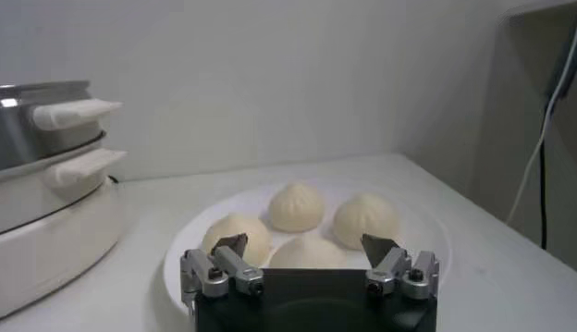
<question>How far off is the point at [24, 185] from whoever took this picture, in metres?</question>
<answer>0.292 metres</answer>
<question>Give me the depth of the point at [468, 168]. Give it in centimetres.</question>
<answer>75.3 centimetres</answer>
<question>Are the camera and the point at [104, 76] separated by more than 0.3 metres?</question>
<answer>yep</answer>
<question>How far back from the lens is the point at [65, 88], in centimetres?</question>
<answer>32.9 centimetres</answer>
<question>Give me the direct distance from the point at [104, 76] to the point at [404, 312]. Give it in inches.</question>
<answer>27.5 inches</answer>
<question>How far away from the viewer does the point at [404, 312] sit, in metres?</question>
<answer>0.130 metres</answer>
